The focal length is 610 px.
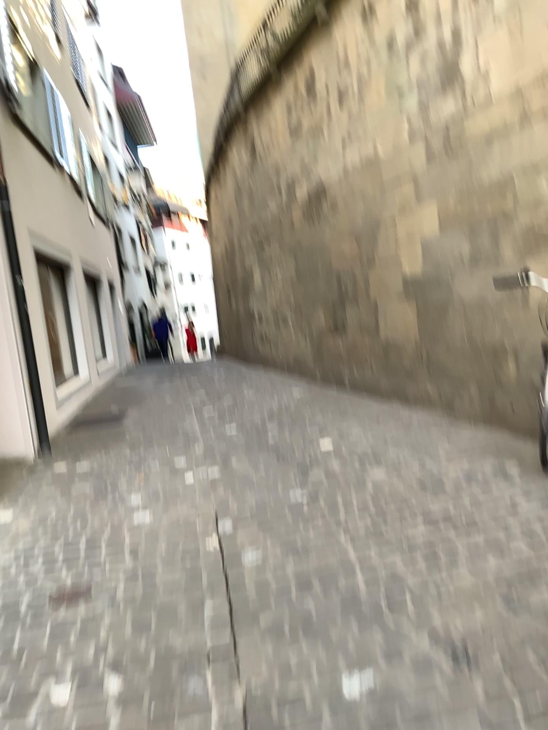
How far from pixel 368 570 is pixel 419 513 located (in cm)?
77

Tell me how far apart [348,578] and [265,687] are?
85cm

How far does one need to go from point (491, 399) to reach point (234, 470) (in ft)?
6.67

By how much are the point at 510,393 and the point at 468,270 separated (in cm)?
96

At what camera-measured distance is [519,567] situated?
272cm

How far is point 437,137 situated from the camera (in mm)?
4785

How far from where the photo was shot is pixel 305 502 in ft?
13.0

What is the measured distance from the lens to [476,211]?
14.4 feet

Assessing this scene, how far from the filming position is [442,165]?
4730 millimetres

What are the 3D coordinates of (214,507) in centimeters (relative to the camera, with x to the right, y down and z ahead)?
(-39, 100, 402)

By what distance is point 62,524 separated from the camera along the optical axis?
3.87 m

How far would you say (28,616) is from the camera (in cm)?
267

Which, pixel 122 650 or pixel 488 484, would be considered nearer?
pixel 122 650

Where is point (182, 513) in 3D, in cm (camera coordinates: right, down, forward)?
(-59, 102, 396)

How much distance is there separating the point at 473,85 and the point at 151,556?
3.83 metres

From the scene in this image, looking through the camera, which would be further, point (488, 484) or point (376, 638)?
point (488, 484)

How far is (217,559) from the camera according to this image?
3211mm

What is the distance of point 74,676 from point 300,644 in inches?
32.9

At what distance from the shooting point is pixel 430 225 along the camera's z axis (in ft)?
16.2

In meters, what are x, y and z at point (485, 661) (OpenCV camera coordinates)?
(0.72, 1.04, 2.07)
